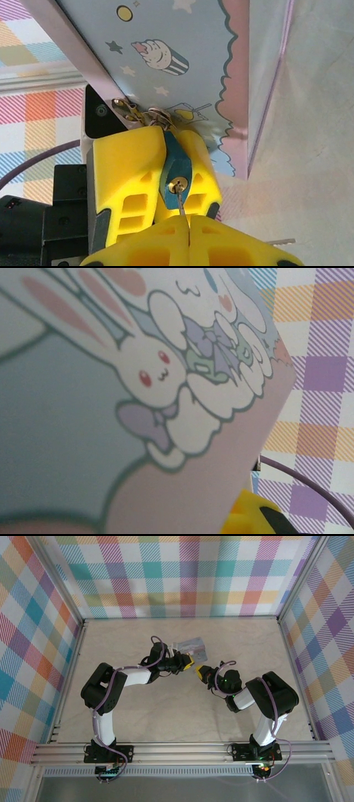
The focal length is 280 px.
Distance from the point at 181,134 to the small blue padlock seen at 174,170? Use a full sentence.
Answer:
The 3D distance between the small blue padlock seen at 174,170 and the point at 181,134 comes to 2 centimetres.
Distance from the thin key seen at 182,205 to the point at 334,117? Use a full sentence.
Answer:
The 3D distance between the point at 334,117 and the thin key seen at 182,205 comes to 13 centimetres.
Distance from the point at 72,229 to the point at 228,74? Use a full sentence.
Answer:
The 3D distance between the point at 228,74 and the point at 72,229 comes to 13 centimetres.
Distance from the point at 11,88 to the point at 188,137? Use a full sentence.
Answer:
The 3D distance between the point at 188,137 and the point at 11,88 comes to 89 centimetres.
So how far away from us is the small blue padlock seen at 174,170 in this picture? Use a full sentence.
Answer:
The small blue padlock seen at 174,170 is at a depth of 11 centimetres.
